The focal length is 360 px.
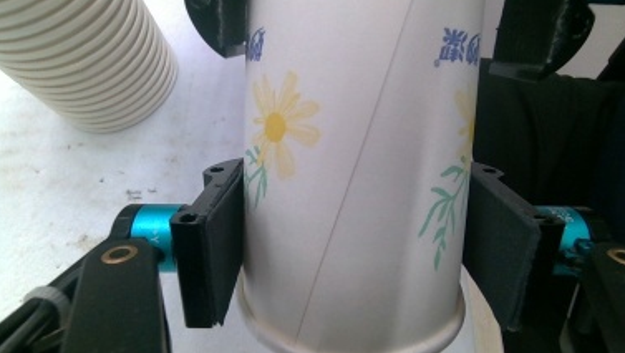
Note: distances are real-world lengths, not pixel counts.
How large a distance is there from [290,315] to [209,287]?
0.66 inches

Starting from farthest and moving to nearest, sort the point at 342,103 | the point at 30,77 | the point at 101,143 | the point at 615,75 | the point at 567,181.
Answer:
the point at 615,75, the point at 567,181, the point at 101,143, the point at 30,77, the point at 342,103

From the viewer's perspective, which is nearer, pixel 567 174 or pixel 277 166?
pixel 277 166

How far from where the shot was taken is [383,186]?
0.208 ft

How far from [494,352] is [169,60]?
0.220 meters

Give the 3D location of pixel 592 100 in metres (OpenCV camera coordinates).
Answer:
(0.236, -0.064, 0.298)

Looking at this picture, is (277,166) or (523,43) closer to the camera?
(277,166)

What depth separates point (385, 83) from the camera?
6.1 centimetres

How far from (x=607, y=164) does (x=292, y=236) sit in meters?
0.302

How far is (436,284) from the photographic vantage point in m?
0.070

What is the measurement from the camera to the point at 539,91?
0.302 m

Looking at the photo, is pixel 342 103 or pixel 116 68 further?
pixel 116 68

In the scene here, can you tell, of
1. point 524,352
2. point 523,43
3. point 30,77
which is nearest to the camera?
point 523,43

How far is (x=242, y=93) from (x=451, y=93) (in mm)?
159

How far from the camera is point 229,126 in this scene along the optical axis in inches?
7.84

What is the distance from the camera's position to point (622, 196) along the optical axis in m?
0.239

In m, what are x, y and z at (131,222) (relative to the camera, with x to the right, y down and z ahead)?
(-0.036, 0.009, 0.071)

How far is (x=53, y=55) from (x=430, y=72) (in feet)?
0.520

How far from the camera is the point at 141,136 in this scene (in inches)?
7.88

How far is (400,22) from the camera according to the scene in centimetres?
6.0

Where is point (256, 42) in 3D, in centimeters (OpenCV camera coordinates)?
(-1.1, -2.6, 7.1)

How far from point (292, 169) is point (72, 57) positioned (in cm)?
14.2

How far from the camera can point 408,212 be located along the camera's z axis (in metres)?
0.065
